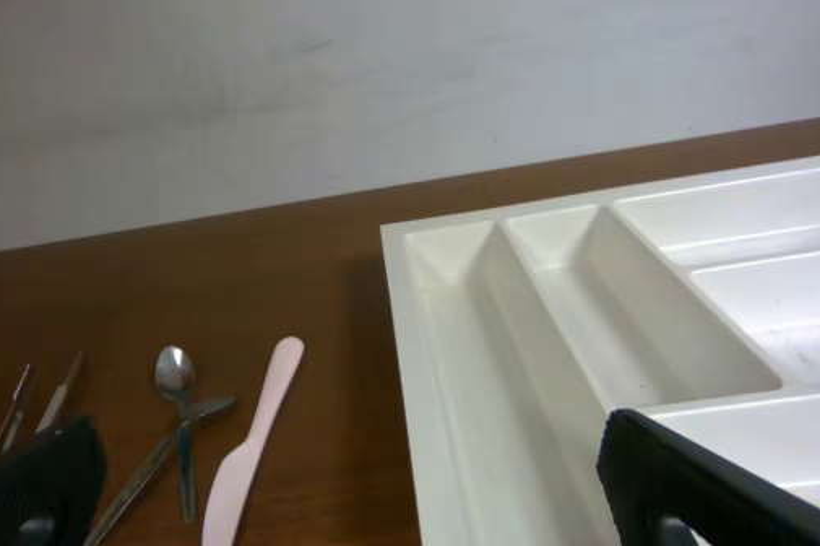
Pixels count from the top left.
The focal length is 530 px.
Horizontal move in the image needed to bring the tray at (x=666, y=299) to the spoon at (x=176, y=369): left.
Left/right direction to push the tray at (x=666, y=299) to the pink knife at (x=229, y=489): left.
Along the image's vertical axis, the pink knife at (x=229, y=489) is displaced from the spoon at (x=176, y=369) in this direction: down.
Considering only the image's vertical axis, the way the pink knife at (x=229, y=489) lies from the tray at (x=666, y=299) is down.
